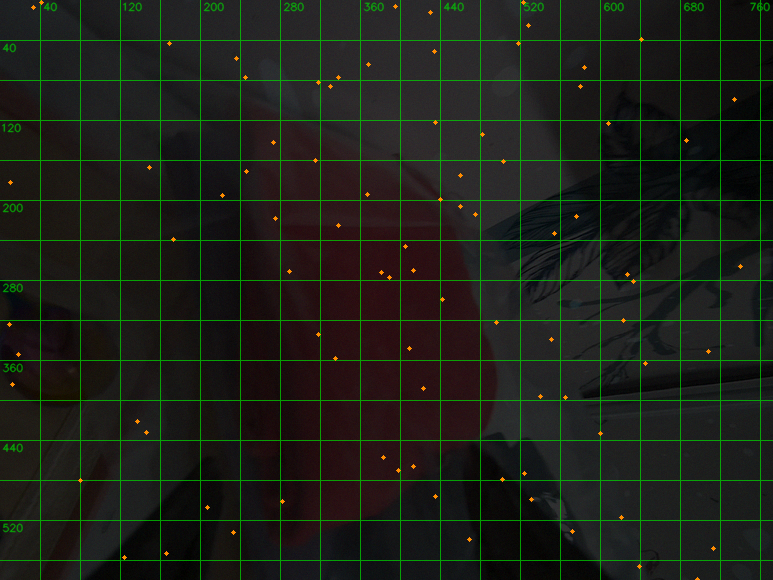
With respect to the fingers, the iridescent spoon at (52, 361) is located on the left.
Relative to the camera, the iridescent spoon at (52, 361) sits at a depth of 15.0 cm.
